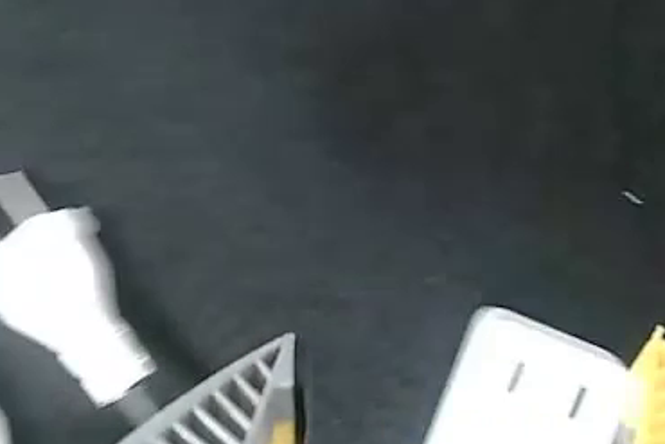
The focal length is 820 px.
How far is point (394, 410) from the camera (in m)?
0.170
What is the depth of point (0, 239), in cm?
17.6
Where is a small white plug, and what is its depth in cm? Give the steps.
Position in the image: (45, 279)
Opposite edges: (19, 331), (94, 239)
Size in pixels = √((94 - 19)² + (331 - 239)²) = 119 px
Actual size ≈ 2.6 cm
Distance = focal length × actual size / size in pixels = 820 × 2.6 / 119 = 17.9 cm
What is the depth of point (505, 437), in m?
0.157
